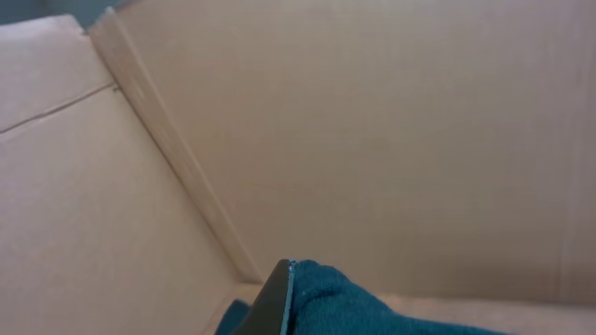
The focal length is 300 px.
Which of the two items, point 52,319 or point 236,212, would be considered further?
point 236,212

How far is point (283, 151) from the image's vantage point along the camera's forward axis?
597mm

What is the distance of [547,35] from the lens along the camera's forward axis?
0.376m

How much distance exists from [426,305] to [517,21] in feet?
1.826

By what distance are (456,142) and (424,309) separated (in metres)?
0.386

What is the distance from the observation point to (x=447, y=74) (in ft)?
1.421

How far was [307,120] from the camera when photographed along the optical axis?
0.542 meters

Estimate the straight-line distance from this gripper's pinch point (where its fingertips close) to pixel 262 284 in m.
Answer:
0.835

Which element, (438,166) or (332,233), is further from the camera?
(332,233)

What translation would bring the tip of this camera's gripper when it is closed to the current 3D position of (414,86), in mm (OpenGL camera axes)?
(176, 158, -360)

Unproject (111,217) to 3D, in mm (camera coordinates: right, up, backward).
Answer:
(-387, -101, -618)

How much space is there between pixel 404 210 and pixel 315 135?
224mm

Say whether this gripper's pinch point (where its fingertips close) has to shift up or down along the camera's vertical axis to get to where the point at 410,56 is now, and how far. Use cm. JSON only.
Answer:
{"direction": "up", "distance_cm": 19.6}

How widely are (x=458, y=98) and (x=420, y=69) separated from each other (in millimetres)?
71

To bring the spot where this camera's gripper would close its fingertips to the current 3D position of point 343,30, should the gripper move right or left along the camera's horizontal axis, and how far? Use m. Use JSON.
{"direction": "right", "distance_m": 0.066}

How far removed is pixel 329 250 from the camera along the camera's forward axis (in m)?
0.705

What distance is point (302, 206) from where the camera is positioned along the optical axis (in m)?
0.657

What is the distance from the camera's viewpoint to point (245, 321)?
0.059 meters

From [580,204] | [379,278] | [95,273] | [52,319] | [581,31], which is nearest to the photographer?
[581,31]

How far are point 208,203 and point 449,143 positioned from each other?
1.852 feet

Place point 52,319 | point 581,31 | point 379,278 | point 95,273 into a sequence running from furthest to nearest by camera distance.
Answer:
point 379,278
point 95,273
point 52,319
point 581,31

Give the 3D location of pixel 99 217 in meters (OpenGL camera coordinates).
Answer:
(-0.399, -0.098, -0.598)

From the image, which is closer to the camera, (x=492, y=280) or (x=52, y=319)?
(x=52, y=319)

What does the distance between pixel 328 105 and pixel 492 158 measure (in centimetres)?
27.4

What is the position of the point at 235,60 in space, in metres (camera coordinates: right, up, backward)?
(-0.112, 0.188, -0.528)

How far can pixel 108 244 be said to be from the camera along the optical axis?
0.609 m

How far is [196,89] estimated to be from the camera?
0.588 m
